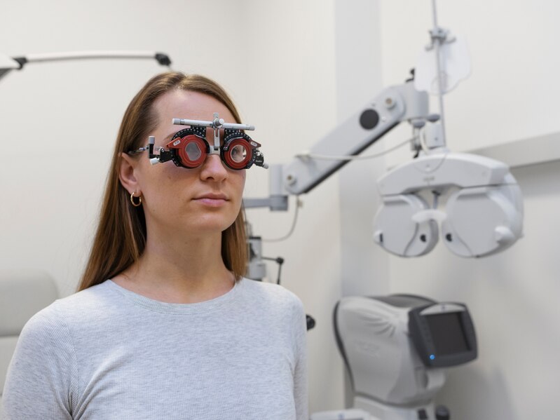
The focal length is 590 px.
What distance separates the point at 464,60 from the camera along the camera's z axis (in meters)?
1.63

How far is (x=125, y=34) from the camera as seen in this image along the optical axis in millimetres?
2940

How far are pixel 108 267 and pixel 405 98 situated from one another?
1.23 m

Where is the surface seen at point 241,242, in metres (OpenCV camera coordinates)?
(-0.07, 0.06, 1.04)

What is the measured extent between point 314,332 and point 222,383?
1788 mm

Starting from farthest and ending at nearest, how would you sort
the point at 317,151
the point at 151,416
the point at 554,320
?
the point at 317,151, the point at 554,320, the point at 151,416

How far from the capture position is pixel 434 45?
1667 millimetres

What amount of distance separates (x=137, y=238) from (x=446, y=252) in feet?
4.81

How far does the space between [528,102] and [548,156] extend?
0.75 ft

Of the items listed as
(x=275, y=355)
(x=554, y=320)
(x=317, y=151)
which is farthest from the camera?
(x=317, y=151)

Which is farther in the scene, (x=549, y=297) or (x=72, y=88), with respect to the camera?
(x=72, y=88)

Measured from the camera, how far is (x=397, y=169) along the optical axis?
68.3 inches

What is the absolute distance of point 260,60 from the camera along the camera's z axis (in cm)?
312

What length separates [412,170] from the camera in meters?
1.68

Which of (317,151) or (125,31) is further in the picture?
(125,31)

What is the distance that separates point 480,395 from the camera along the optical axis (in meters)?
1.96

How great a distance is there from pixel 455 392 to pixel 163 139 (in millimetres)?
1632

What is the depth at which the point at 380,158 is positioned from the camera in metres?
2.45

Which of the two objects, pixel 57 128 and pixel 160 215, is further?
pixel 57 128

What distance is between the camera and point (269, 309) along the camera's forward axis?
951 mm

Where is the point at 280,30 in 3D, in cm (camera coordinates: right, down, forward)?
(0, -89, 292)

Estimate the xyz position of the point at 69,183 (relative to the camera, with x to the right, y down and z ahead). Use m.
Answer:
(-1.00, -0.13, 2.77)

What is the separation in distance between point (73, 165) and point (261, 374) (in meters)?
2.19
